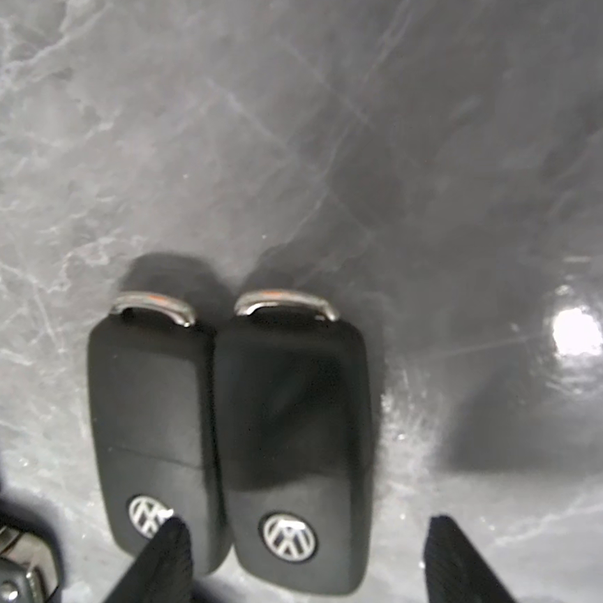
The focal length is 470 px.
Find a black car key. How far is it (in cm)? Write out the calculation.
Pixel: (289, 363)
Endpoints: (287, 290), (302, 590)
Apparent span = sqrt((302 - 287)^2 + (590 - 290)^2) = 300 px
Actual span: about 6.4 cm
Depth = focal length * actual span / apparent span = 470 * 6.4 / 300 = 10.0 cm
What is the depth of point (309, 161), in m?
0.094
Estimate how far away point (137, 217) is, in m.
0.108
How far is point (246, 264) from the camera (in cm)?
10.4
